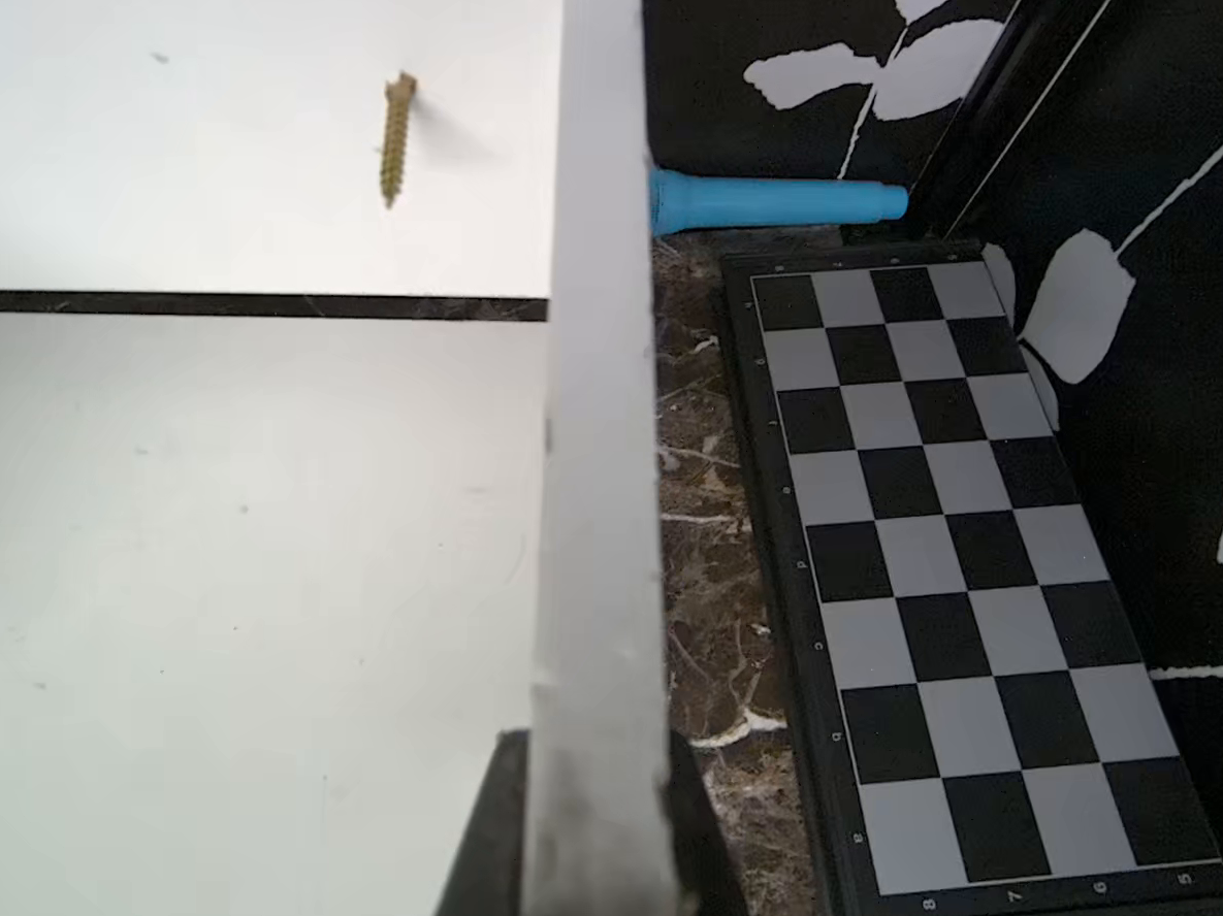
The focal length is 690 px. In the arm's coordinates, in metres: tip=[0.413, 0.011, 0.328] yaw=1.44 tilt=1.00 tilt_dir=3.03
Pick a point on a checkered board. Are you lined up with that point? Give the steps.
Checkered board: pixel (964, 560)
Going straight down, the gripper lands at: (620, 761)
Gap right in the image ≈ 0.193 m
Gap up in the image ≈ 0.104 m
Image right, in the arm's axes = (cos(yaw), sin(yaw)) = (cos(1.44), sin(1.44)) = (0.130, 0.991)
Image up, in the arm's axes = (-sin(yaw), cos(yaw)) = (-0.991, 0.130)
Move = gap right · image right + gap up · image up = 0.193 · (0.130, 0.991) + 0.104 · (-0.991, 0.130) = (-0.078, 0.205) m
New position = tip + move = (0.413, 0.011) + (-0.078, 0.205) = (0.335, 0.216) m
Distance to move = √((-0.078)² + 0.205²) = 0.219 m
Lined up (within 0.02 m)? 0.219 ≥ 0.02, so no
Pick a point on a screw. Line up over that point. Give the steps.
Screw: pixel (398, 139)
Going straight down, the gripper lands at: (620, 761)
Gap right in the image ≈ -0.040 m
Gap up in the image ≈ 0.094 m
Image right, in the arm's axes = (cos(yaw), sin(yaw)) = (cos(1.44), sin(1.44)) = (0.130, 0.991)
Image up, in the arm's axes = (-sin(yaw), cos(yaw)) = (-0.991, 0.130)
Move = gap right · image right + gap up · image up = -0.040 · (0.130, 0.991) + 0.094 · (-0.991, 0.130) = (-0.098, -0.027) m
New position = tip + move = (0.413, 0.011) + (-0.098, -0.027) = (0.315, -0.016) m
Distance to move = √((-0.098)² + (-0.027)²) = 0.102 m
Already lined up (within 0.02 m)? 0.102 ≥ 0.02, so no
